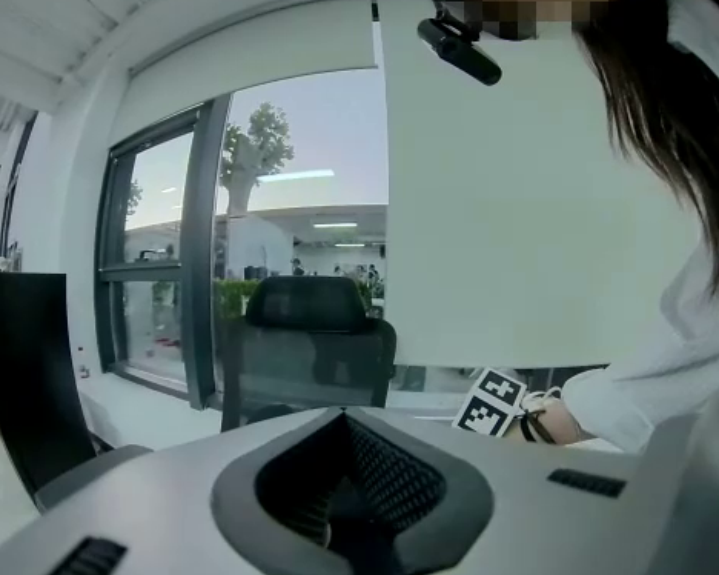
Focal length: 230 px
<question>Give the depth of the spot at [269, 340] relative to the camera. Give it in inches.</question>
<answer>Approximately 26.1 in.</answer>
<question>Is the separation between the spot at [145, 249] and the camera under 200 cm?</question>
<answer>yes</answer>
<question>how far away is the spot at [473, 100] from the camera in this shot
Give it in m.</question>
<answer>Its depth is about 0.730 m.</answer>
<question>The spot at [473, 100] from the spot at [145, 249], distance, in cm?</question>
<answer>It comes to 176.4 cm.</answer>
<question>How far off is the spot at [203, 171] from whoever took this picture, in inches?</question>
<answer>About 36.5 in.</answer>
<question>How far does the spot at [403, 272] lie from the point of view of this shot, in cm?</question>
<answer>Its depth is about 77.3 cm.</answer>
